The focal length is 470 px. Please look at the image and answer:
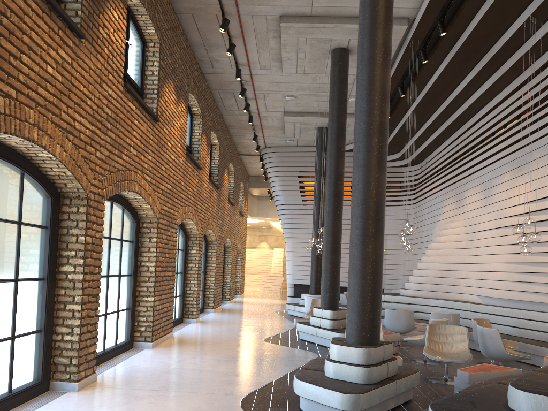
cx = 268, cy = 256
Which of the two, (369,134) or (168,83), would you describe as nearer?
(369,134)

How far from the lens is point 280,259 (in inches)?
1315

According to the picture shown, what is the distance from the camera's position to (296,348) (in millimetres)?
8920

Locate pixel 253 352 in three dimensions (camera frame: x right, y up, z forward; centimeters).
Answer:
(-26, -167, 823)

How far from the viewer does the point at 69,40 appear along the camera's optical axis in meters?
4.77

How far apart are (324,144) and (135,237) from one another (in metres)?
8.56

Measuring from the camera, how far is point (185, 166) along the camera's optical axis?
10.1 m

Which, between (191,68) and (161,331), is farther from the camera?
(191,68)

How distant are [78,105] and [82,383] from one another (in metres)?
3.10

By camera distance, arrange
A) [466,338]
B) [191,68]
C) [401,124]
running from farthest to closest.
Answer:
[401,124] > [191,68] > [466,338]

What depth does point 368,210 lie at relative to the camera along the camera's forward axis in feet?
16.6

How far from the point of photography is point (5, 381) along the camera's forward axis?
15.0ft

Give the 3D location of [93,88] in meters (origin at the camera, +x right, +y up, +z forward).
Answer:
(-2.00, 1.92, 5.40)

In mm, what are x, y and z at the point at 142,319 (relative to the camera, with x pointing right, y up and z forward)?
(-2190, -1086, 8173)

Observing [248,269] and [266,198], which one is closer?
[266,198]

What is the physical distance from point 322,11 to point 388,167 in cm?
971

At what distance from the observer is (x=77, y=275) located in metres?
5.35

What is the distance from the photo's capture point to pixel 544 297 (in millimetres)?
8514

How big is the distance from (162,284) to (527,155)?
7.06 m

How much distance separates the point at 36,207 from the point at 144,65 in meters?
3.93

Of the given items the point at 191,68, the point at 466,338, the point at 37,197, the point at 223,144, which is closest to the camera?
the point at 37,197

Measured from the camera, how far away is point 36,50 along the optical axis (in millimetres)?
4188

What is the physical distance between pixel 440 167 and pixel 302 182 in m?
5.79
